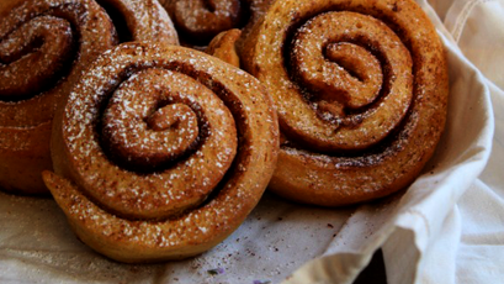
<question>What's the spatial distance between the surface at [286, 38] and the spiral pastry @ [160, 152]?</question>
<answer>3 inches</answer>
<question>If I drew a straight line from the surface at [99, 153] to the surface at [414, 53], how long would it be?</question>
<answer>5 inches</answer>
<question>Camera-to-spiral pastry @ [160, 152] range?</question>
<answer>20 inches</answer>
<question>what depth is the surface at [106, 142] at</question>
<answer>21 inches</answer>
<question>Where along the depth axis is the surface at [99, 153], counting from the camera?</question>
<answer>21 inches</answer>
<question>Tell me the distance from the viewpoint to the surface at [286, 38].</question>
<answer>22 inches</answer>
